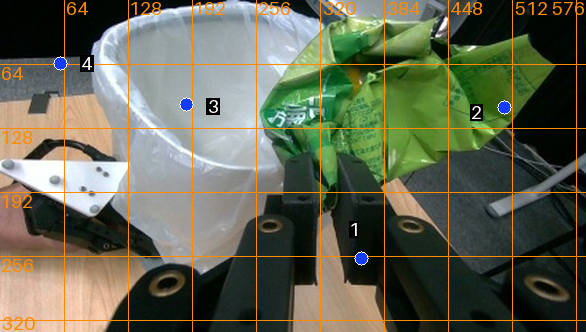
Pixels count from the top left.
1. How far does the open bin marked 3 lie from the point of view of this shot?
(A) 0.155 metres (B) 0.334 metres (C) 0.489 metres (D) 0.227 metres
B
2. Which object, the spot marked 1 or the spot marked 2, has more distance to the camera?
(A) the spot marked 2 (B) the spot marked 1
A
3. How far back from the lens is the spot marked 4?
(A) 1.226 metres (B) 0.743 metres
A
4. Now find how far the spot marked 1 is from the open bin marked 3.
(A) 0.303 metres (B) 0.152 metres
A
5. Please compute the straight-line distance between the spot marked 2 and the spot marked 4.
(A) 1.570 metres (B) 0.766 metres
A
